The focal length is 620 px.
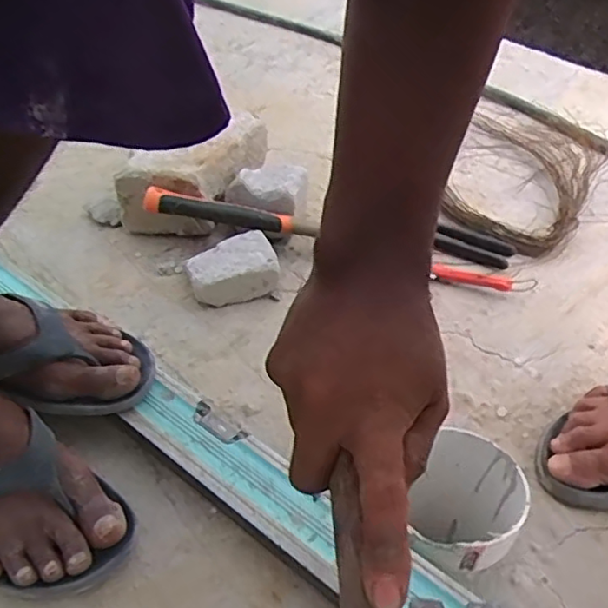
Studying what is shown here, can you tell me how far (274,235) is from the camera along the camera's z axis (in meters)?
0.813

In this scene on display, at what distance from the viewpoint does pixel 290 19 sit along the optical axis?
1619 millimetres

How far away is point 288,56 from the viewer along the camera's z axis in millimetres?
1442

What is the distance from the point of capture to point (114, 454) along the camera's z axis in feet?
1.785

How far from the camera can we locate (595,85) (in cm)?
129.6

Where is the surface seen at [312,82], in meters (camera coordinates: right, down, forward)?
(0.017, -0.467, 1.314)

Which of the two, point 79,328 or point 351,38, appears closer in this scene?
point 351,38

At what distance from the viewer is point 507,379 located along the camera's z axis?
637 millimetres

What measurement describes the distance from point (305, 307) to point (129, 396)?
0.274 m

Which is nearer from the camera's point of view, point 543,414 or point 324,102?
point 543,414

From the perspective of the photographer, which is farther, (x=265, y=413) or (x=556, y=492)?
(x=265, y=413)

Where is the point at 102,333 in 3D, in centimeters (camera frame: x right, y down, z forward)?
(-19.3, 2.9, 59.8)

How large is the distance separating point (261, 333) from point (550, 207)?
48.3 centimetres

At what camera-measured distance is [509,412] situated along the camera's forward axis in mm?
605

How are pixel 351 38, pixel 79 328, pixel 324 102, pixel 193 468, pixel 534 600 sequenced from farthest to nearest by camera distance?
pixel 324 102 → pixel 79 328 → pixel 193 468 → pixel 534 600 → pixel 351 38

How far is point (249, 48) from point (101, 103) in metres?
1.274

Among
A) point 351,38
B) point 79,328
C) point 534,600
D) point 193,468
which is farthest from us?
point 79,328

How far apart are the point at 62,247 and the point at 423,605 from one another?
728mm

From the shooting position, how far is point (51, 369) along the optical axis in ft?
1.780

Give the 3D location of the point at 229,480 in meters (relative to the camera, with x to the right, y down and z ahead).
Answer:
(-0.060, 0.143, 0.506)

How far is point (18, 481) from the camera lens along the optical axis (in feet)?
1.557

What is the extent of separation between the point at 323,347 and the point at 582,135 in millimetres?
869

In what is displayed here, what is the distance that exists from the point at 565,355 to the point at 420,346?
41.3 centimetres
